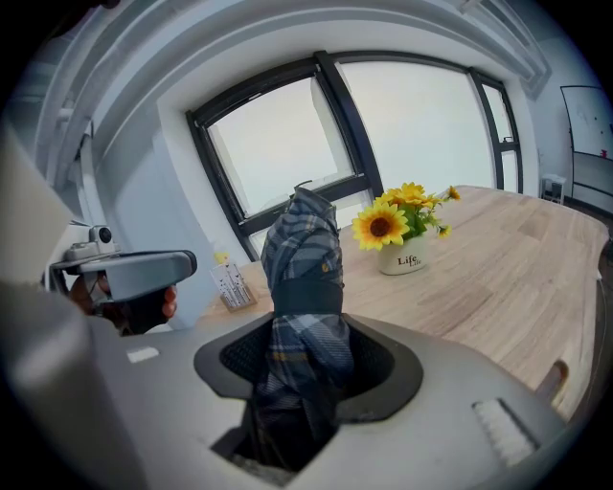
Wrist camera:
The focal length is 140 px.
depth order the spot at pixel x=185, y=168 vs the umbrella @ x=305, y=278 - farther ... The spot at pixel x=185, y=168
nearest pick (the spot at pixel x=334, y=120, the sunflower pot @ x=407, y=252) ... The sunflower pot @ x=407, y=252
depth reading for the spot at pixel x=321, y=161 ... 0.831 m
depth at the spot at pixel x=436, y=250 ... 0.284 m
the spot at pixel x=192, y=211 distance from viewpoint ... 0.560 m
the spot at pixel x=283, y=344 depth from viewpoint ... 0.080 m
